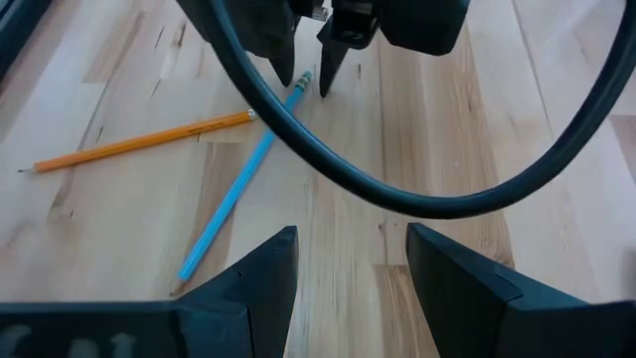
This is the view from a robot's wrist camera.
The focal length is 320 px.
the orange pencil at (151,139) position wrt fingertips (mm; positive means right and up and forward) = -136, 5, 136
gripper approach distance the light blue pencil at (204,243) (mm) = 80
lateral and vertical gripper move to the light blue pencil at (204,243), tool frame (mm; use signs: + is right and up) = -84, -49
